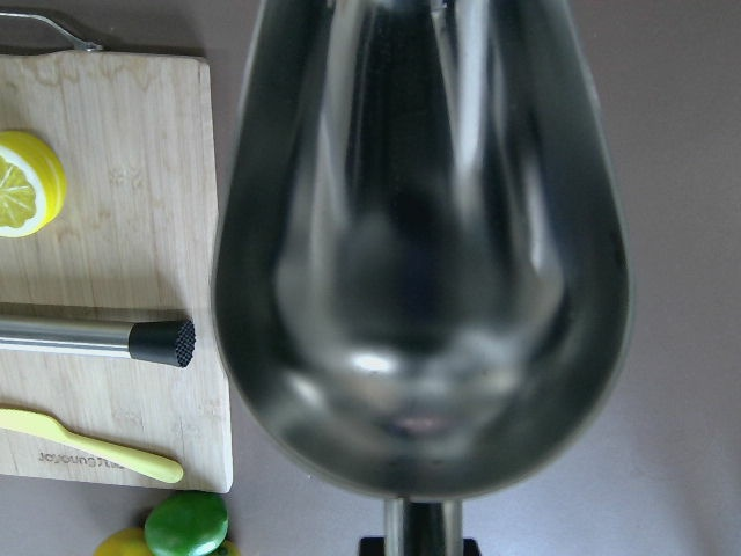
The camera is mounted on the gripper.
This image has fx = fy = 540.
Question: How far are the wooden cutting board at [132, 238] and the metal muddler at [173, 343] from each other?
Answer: The distance is about 7.3cm.

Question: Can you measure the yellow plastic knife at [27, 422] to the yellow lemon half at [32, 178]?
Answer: 20.1cm

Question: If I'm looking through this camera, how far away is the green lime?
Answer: Depth: 41.9cm.

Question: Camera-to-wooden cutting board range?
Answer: 34.7cm.

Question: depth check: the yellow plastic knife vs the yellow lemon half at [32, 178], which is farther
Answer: The yellow plastic knife, it's more distant.

